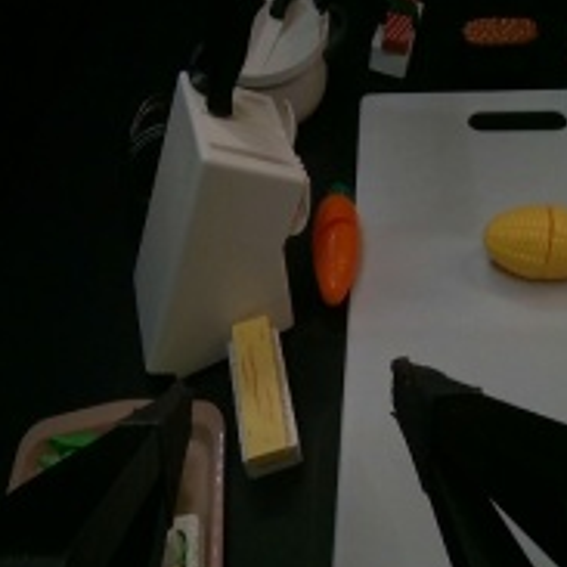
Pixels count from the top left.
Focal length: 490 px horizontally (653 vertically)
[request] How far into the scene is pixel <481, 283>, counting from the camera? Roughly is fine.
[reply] Pixel <481, 283> sits about 0.35 m away.
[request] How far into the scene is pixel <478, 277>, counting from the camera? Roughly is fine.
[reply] Pixel <478, 277> sits about 0.36 m away.
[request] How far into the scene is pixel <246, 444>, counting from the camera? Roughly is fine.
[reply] Pixel <246, 444> sits about 0.29 m away.
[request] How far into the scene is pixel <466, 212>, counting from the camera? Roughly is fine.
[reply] Pixel <466, 212> sits about 0.39 m away.
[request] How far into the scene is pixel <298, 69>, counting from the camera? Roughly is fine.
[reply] Pixel <298, 69> sits about 0.42 m away.
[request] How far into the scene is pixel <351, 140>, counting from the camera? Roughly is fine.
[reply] Pixel <351, 140> sits about 0.44 m away.
